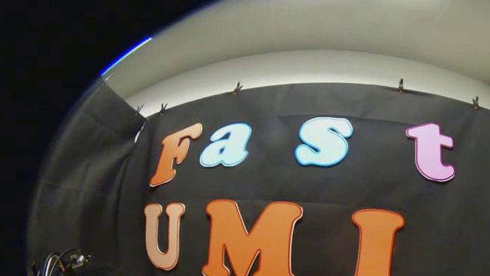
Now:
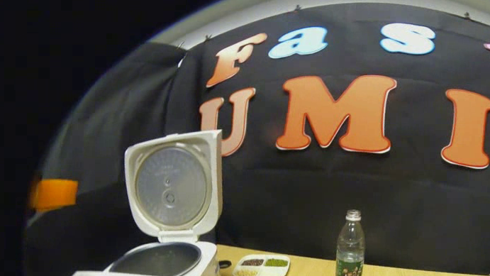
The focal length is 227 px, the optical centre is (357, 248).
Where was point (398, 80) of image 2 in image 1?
[305, 206]
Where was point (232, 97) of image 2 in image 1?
[168, 209]
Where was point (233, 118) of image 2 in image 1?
[169, 233]
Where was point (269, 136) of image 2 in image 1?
[200, 258]
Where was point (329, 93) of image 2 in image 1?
[243, 223]
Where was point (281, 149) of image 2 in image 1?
out of view
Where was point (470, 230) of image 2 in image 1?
out of view
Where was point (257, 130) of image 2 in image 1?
[190, 248]
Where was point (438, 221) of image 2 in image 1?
out of view
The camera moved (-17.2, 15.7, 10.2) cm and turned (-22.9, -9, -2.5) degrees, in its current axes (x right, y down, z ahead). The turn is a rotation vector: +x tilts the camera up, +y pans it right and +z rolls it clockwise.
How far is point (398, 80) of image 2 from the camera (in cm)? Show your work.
Match in image 1: (305, 206)
Lens distortion: too large to triangulate
Depth by eye ≈ 49.9 cm
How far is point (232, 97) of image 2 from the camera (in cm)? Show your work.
Match in image 1: (168, 209)
Lens distortion: too large to triangulate
Depth by eye ≈ 55.5 cm
